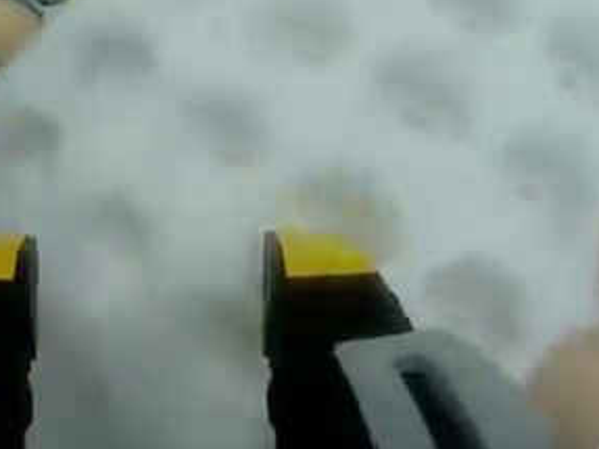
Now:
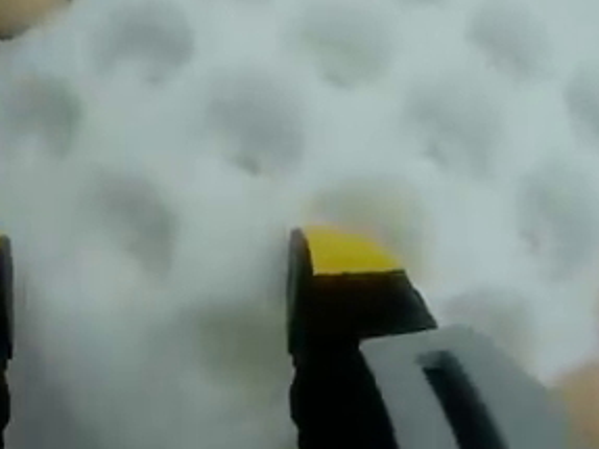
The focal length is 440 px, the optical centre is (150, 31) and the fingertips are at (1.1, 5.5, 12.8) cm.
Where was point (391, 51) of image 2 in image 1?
[354, 24]
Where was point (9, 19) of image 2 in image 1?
out of view
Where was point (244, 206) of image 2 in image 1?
[221, 204]
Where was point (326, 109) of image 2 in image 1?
[296, 94]
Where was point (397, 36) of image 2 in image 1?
[358, 9]
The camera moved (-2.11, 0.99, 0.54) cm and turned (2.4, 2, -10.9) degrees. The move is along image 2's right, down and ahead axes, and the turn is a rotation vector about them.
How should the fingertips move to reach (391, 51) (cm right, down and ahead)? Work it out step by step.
Match in image 1: (354, 24)
Lens distortion: too large to triangulate
Depth by eye ≈ 14.3 cm
Right of the camera ≈ 8.8 cm
Down from the camera ≈ 0.7 cm
From the fingertips = (right, down, depth) - fingertips = (8.8, 0.7, 14.3) - (1.1, 5.5, 12.8) = (7.7, -4.8, 1.5) cm
Between the fingers? no
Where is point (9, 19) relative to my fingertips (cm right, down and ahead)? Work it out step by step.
Match in image 1: out of view, so can't triangulate
Depth by eye ≈ 18.4 cm
Right of the camera ≈ -6.1 cm
Down from the camera ≈ -0.5 cm
From the fingertips = (right, down, depth) - fingertips = (-6.1, -0.5, 18.4) - (1.1, 5.5, 12.8) = (-7.2, -6.0, 5.6) cm
Between the fingers? no
